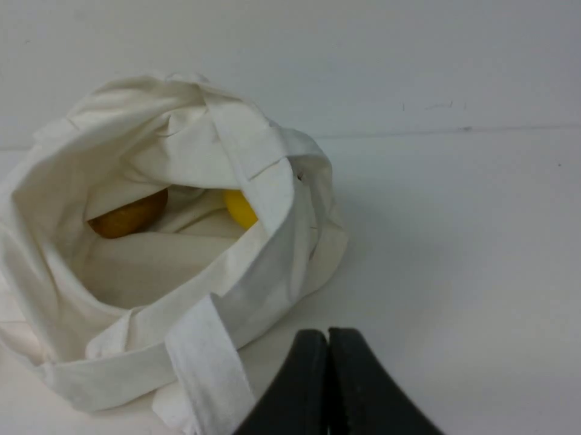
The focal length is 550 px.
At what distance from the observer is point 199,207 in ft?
1.38

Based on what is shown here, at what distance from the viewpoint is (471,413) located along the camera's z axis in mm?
294

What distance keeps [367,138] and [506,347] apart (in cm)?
30.1

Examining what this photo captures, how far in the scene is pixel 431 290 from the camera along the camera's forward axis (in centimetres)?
37.7

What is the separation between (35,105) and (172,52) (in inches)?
6.32

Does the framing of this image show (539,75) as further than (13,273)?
Yes

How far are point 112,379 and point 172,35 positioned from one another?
14.93 inches

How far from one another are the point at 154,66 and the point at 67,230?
26.1 centimetres

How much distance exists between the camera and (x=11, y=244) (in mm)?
296

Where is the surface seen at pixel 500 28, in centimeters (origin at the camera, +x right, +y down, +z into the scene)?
(20.5, -18.5, 53.6)

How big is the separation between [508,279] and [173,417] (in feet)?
0.81

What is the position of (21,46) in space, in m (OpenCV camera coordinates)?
(-0.264, -0.168, 0.556)

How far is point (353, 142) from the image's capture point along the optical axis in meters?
0.57

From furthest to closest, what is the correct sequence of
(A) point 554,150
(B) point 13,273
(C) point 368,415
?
(A) point 554,150
(B) point 13,273
(C) point 368,415

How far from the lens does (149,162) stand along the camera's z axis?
1.201 ft

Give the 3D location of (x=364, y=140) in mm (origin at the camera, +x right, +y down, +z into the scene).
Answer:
(78, -81, 577)

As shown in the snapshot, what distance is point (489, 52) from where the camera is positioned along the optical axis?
54.9cm

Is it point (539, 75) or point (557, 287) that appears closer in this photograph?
point (557, 287)

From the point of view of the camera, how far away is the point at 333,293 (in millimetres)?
376

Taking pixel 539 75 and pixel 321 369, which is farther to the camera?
pixel 539 75

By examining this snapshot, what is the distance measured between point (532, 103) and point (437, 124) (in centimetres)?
10.2

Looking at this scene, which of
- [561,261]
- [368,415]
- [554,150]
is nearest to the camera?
[368,415]

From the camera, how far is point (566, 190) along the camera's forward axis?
19.27 inches
